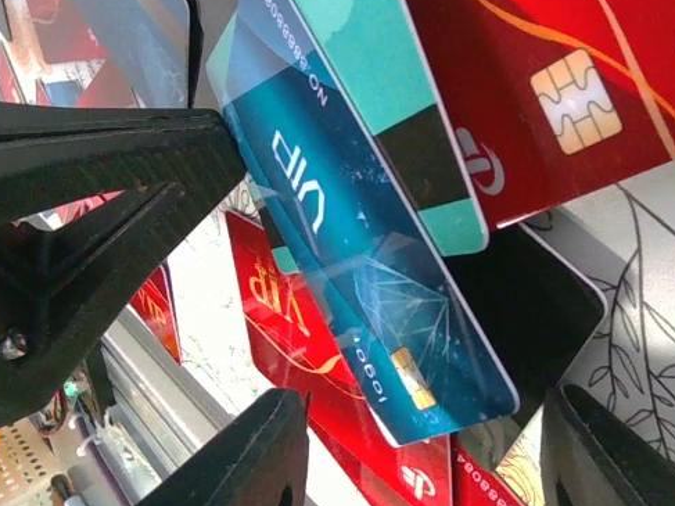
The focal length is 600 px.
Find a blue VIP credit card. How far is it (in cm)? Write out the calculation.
Pixel: (435, 381)
Edge pixels: (233, 29), (460, 429)
Apparent span = √((460 - 233)² + (429 - 29)²) = 460 px
True span ≈ 8.8 cm
Depth = focal length × true span / apparent span = 600 × 8.8 / 460 = 11.5 cm
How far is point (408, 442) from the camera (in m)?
0.125
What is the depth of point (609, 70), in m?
0.069
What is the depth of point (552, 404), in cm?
9.1
